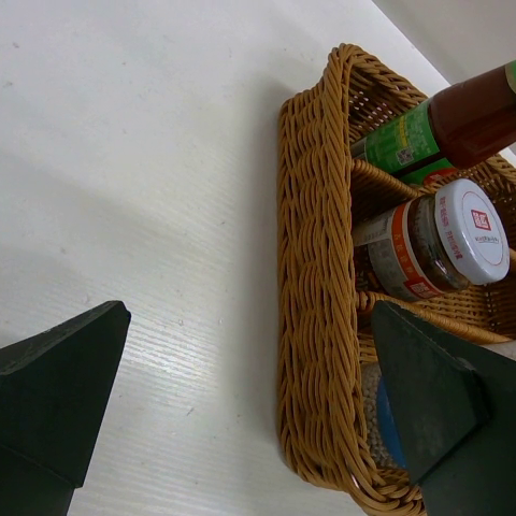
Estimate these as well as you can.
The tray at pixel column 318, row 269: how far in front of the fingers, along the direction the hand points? 6.3 centimeters.
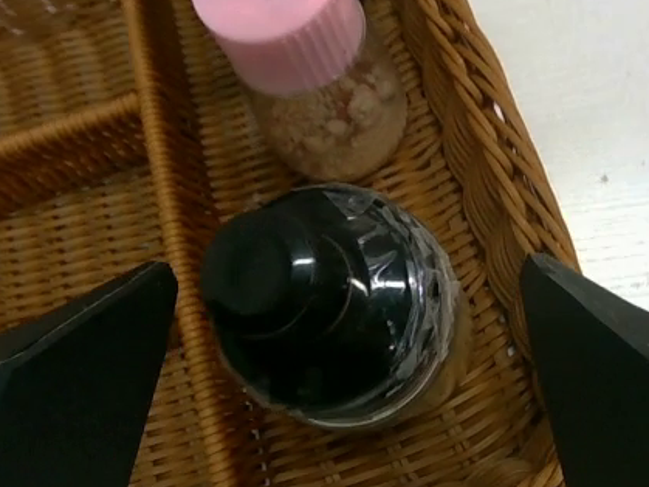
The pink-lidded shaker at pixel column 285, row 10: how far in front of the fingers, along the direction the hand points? 7.2 centimeters.
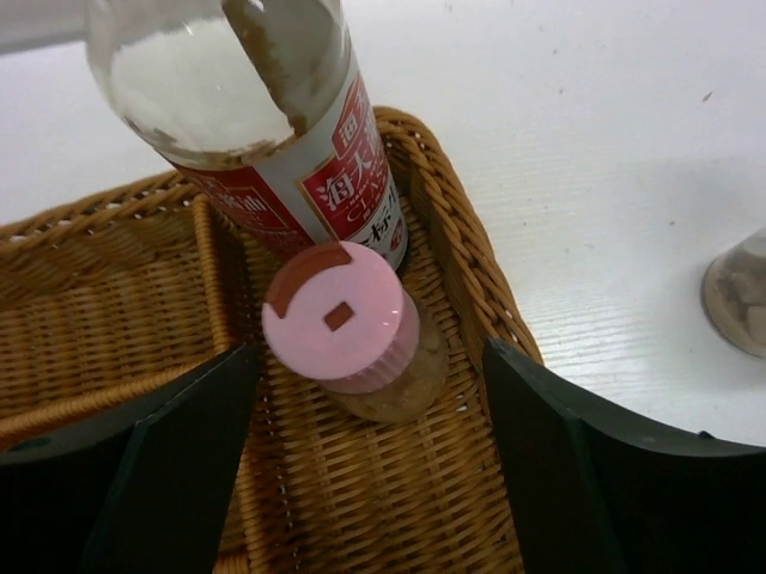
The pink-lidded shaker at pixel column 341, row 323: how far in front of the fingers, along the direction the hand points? 0.7 centimeters.
